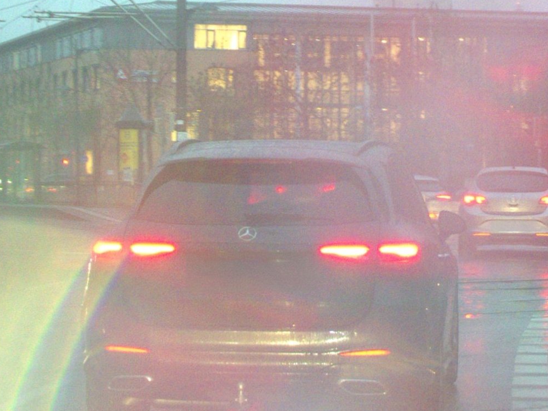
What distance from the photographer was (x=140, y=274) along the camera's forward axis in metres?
8.91

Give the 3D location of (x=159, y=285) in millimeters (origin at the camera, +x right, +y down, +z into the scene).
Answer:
(-537, 372, 8851)

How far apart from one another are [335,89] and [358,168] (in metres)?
0.38

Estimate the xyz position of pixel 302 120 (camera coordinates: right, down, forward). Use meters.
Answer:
(0.13, -0.40, 8.90)

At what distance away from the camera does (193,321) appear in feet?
29.1

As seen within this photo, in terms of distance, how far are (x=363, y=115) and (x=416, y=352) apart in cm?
112

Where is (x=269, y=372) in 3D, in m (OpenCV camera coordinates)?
(-0.02, 0.77, 8.75)

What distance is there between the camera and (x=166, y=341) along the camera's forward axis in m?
8.90

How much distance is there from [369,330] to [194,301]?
83 cm

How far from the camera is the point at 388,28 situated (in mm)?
8848

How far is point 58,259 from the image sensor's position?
8920 mm

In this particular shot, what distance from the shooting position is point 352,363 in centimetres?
875

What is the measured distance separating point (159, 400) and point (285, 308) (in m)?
0.72

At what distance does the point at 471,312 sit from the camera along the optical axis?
8.81 m

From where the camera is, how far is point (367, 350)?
861cm

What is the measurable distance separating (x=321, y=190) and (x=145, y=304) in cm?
99

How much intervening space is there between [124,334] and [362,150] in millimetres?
1410

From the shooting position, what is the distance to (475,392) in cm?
869
